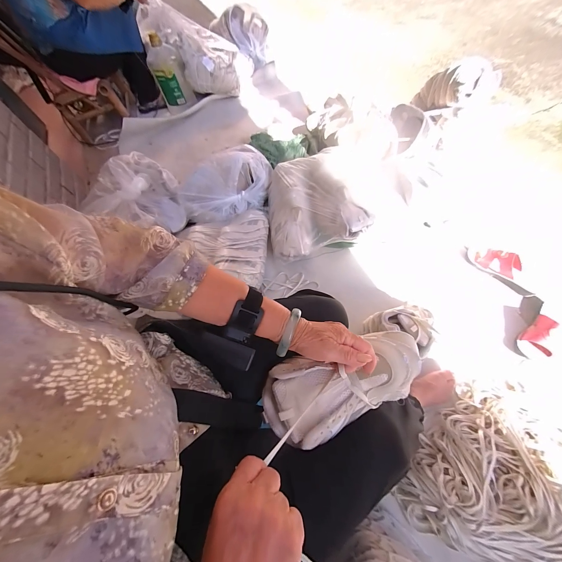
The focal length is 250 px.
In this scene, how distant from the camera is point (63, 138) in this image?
183.0cm

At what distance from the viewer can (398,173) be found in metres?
0.90

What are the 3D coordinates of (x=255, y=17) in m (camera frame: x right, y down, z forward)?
(-0.148, -1.537, 1.439)

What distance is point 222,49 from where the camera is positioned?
1.29m

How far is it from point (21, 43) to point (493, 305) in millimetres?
2268

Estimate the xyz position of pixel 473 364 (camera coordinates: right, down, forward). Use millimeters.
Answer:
(602, 260, 772)

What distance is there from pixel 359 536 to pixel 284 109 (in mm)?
1722

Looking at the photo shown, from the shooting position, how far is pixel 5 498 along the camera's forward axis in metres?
0.12

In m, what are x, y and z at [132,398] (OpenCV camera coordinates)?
(-0.107, 0.084, 0.177)

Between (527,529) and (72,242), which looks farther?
(527,529)

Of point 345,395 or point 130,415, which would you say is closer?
point 130,415

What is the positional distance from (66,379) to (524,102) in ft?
7.08

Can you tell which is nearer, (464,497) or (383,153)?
(464,497)

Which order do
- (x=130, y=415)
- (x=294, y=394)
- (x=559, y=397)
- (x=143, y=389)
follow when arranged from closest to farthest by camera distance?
(x=130, y=415) < (x=143, y=389) < (x=294, y=394) < (x=559, y=397)

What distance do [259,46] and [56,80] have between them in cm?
111.4

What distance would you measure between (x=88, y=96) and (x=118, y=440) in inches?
64.22

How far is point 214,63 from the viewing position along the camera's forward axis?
1281 millimetres

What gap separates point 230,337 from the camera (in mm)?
312

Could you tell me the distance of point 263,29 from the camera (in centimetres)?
149.5

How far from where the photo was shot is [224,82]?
4.411 feet

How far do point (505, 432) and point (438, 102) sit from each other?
3.694 feet

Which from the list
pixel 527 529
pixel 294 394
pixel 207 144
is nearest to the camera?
pixel 294 394

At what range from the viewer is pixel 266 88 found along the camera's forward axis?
1.50 meters
